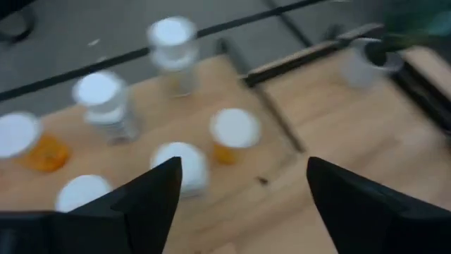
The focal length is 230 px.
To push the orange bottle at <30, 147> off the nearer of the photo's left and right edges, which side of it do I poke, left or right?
right
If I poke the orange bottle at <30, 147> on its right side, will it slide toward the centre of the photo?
no
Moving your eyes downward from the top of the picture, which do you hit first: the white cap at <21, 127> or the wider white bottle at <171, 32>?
the wider white bottle
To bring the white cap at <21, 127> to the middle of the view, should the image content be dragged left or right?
right
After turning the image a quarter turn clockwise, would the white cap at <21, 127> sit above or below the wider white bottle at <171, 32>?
above
